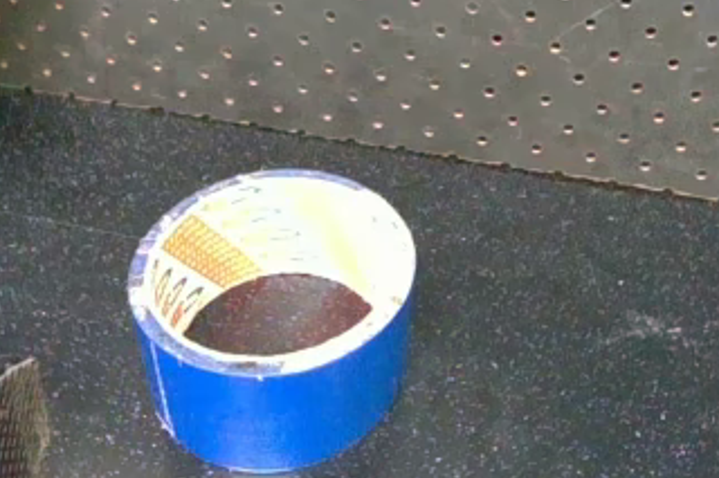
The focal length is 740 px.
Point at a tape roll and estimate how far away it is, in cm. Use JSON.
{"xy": [266, 411], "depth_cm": 20.8}
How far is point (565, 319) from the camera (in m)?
0.28
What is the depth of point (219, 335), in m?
0.27
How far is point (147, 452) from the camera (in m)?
0.23
